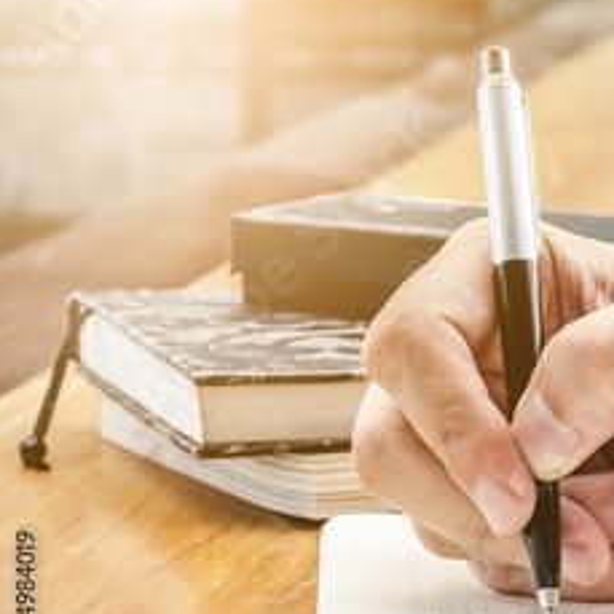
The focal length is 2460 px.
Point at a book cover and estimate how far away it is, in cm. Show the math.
Position in the image: (223, 368)
Endpoints: (79, 336), (360, 400)
Apparent size = √((360 − 79)² + (400 − 336)²) = 288 px
Actual size ≈ 7.5 cm
Distance = focal length × actual size / apparent size = 2460 × 7.5 / 288 = 64.1 cm
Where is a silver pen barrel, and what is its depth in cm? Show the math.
Position in the image: (508, 162)
Endpoints: (497, 46), (518, 258)
Apparent size = √((518 − 497)² + (258 − 46)²) = 213 px
Actual size ≈ 5.0 cm
Distance = focal length × actual size / apparent size = 2460 × 5.0 / 213 = 57.7 cm
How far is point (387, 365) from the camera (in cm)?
54.6
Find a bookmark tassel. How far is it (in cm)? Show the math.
Position in the image: (52, 395)
Endpoints: (28, 467), (81, 307)
Apparent size = √((81 − 28)² + (467 − 307)²) = 169 px
Actual size ≈ 4.6 cm
Distance = focal length × actual size / apparent size = 2460 × 4.6 / 169 = 67.0 cm
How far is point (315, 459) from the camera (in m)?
0.624
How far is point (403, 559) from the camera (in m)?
0.587
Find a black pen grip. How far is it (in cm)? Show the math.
Position in the image: (516, 379)
Endpoints: (510, 261), (550, 585)
Apparent size = √((550 − 510)² + (585 − 261)²) = 326 px
Actual size ≈ 7.4 cm
Distance = focal length × actual size / apparent size = 2460 × 7.4 / 326 = 55.8 cm
